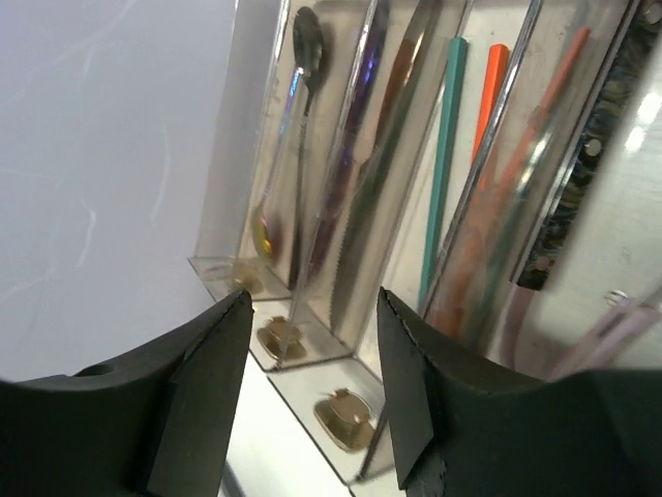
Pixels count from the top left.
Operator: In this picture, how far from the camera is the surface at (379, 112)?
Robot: It's roughly 25.4 cm from the lens.
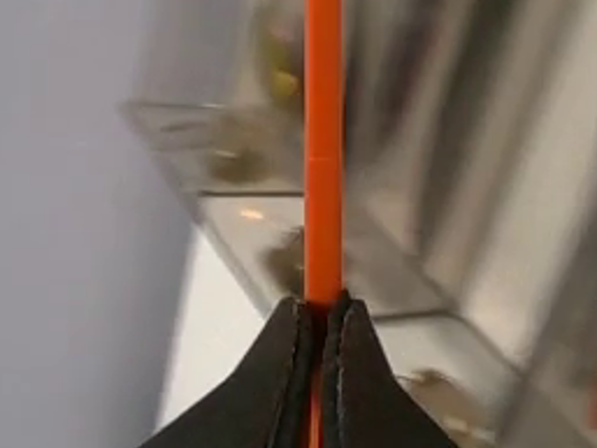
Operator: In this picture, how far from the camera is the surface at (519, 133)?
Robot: It's roughly 27.2 cm from the lens.
